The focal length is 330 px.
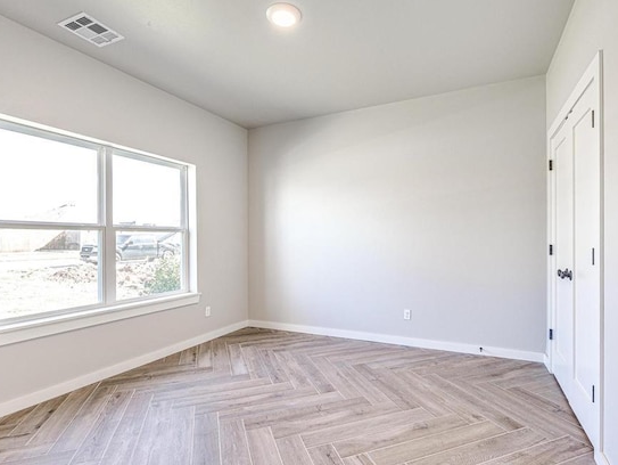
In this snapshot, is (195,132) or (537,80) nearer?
(537,80)

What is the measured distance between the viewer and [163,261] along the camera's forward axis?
3.79m

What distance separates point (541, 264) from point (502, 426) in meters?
1.71

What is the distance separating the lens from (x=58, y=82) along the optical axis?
281cm

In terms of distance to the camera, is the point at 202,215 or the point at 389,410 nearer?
the point at 389,410

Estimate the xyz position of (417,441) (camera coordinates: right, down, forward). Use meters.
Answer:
(0.66, 1.26, 1.92)

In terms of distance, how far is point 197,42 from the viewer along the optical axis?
2756mm

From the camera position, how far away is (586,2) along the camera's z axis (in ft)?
6.36

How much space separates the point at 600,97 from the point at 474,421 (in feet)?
6.70

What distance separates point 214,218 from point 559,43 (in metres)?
3.82

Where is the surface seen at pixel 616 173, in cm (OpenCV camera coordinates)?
(144, -27, 148)

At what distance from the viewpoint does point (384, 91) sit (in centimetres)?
356

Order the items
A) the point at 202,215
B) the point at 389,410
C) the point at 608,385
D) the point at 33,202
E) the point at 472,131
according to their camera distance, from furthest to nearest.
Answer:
the point at 202,215, the point at 472,131, the point at 33,202, the point at 389,410, the point at 608,385

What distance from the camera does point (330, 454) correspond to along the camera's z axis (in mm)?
1845

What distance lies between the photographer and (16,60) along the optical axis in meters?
2.59

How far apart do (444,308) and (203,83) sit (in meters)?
3.41

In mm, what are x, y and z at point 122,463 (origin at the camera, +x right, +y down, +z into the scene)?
(-1018, 1270, 1855)

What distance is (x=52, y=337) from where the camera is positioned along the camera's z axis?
2708 millimetres

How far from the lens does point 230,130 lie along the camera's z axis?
4.55m

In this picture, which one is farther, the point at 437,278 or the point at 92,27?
the point at 437,278

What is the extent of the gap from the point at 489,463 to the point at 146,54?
3787 mm

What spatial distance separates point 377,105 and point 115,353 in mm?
3727

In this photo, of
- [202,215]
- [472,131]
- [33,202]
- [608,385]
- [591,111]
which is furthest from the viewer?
[202,215]
